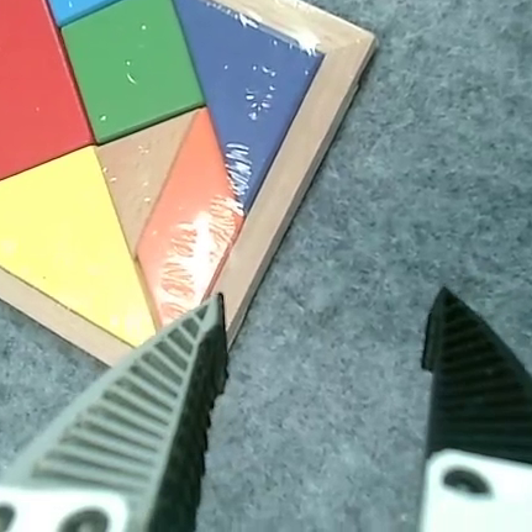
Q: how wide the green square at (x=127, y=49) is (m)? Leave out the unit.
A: 0.033
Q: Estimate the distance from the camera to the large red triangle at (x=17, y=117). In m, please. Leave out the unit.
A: 0.162
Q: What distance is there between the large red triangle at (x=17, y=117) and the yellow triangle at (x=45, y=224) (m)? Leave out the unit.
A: 0.031
